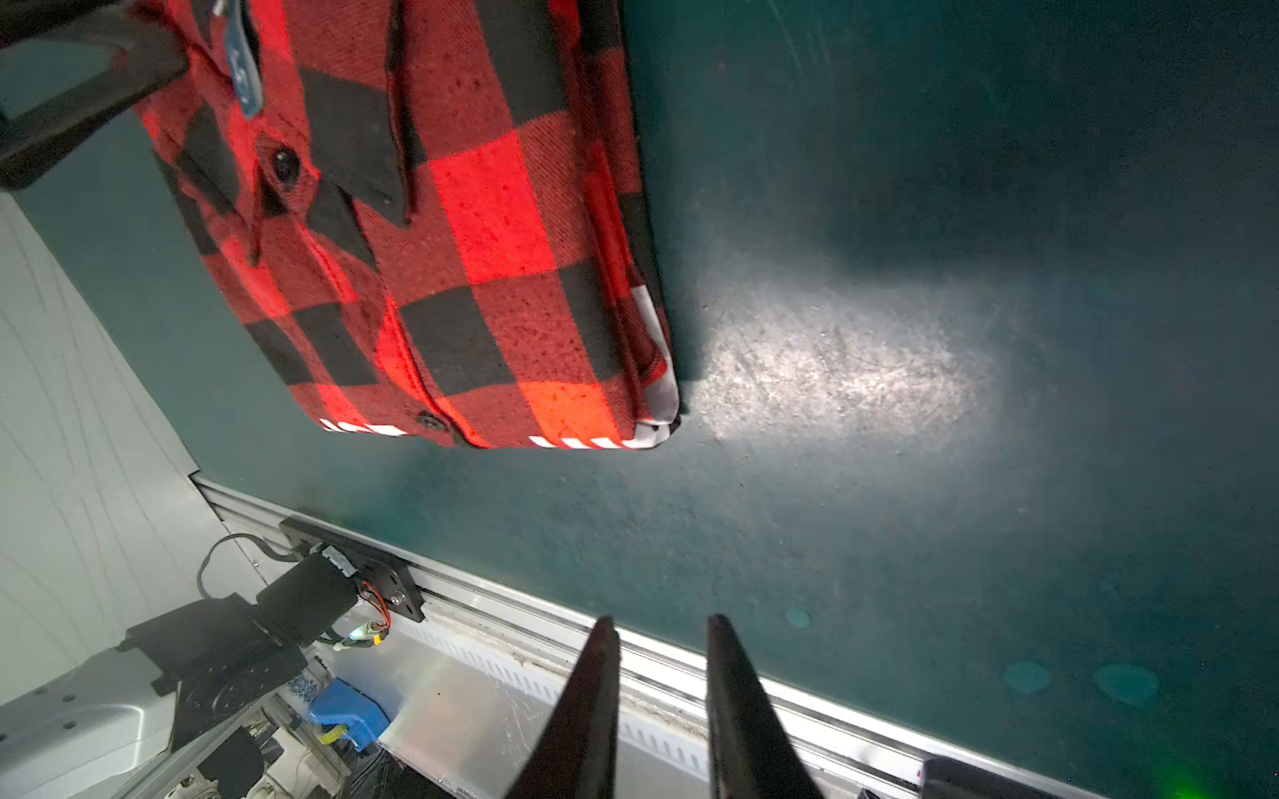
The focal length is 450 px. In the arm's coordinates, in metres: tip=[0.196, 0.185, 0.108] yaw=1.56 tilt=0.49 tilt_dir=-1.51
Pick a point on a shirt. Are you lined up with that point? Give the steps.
Shirt: pixel (450, 242)
Spot straight below the gripper: (764, 412)
Error right in the picture ≈ -0.104 m
Error up in the picture ≈ 0.057 m
Picture right, in the arm's axes = (cos(yaw), sin(yaw)) = (cos(1.56), sin(1.56)) = (0.011, 1.000)
Picture up, in the arm's axes = (-sin(yaw), cos(yaw)) = (-1.000, 0.011)
Move = error right · picture right + error up · picture up = -0.104 · (0.011, 1.000) + 0.057 · (-1.000, 0.011) = (-0.058, -0.103) m
Target = tip + move = (0.196, 0.185) + (-0.058, -0.103) = (0.138, 0.082) m
Length of the move = √((-0.058)² + (-0.103)²) = 0.118 m
Lined up (within 0.02 m)? 0.118 ≥ 0.02, so no
